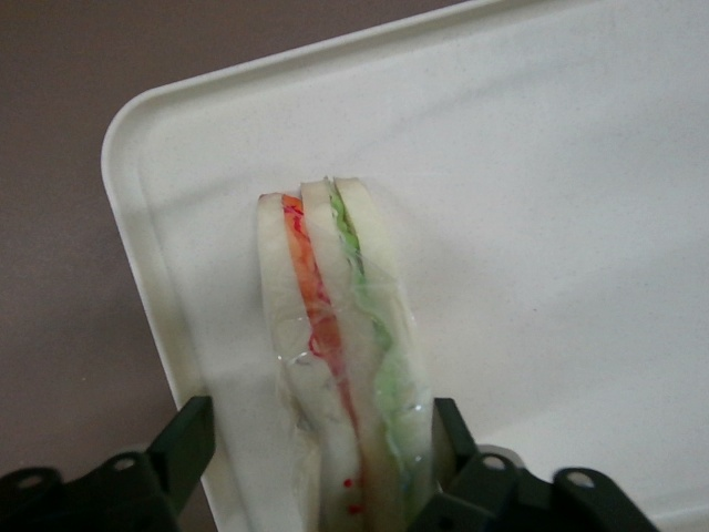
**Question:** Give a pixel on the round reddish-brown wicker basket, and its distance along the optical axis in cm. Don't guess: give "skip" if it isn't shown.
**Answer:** skip

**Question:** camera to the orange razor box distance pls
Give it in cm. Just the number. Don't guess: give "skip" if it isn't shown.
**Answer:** skip

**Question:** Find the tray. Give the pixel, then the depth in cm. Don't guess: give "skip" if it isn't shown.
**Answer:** <576, 222>, 19.8 cm

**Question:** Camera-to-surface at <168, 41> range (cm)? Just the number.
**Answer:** 19.1

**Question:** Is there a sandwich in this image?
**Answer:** Yes.

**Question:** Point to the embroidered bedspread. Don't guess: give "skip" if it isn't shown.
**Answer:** skip

